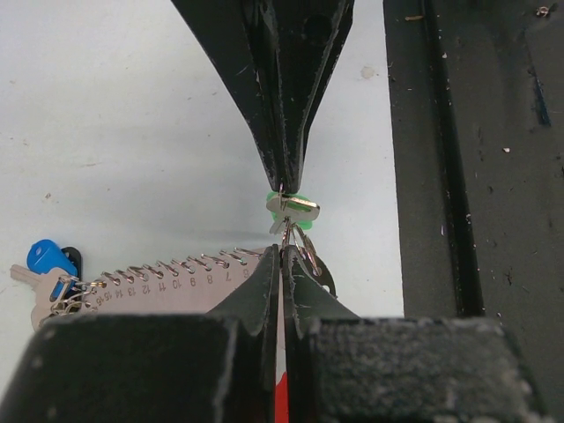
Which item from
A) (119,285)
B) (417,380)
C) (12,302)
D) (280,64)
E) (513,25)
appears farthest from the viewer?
(513,25)

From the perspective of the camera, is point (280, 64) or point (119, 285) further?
point (119, 285)

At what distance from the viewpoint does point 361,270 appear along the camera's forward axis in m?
0.21

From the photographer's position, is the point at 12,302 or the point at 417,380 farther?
the point at 12,302

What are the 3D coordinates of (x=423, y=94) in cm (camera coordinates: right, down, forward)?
(10.6, -9.2, 26.3)

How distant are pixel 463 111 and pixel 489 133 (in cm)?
2.4

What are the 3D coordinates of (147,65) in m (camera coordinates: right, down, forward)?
(-0.117, -0.127, 0.292)

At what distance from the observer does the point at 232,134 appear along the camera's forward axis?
10.04 inches

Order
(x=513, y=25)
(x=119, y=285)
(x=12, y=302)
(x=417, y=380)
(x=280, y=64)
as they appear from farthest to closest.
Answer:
(x=513, y=25)
(x=12, y=302)
(x=119, y=285)
(x=280, y=64)
(x=417, y=380)

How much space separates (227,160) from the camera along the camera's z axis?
246mm

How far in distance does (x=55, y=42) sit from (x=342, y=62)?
10.40 inches

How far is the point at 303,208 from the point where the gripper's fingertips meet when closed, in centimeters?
2.4

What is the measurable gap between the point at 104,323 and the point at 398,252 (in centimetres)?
19.6

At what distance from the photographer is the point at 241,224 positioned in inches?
8.90

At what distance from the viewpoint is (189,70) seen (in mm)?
285

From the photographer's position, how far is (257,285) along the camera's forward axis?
100mm

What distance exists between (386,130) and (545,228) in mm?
115

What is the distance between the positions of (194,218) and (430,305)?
6.22 inches

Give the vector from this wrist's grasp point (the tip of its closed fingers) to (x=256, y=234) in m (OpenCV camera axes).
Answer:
(-0.016, -0.004, 0.073)

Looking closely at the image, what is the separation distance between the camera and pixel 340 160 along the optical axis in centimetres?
23.9

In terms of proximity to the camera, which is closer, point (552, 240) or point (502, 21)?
point (552, 240)

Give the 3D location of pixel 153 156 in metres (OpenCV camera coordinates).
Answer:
(-0.097, -0.043, 0.254)

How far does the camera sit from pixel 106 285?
201 millimetres

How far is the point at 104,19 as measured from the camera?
0.32 metres

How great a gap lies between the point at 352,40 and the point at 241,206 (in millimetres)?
170

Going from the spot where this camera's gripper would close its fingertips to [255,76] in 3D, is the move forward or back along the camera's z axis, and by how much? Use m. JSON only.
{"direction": "back", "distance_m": 0.045}

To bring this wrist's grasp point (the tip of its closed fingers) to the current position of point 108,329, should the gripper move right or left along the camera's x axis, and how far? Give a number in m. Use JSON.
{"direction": "left", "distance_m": 0.016}
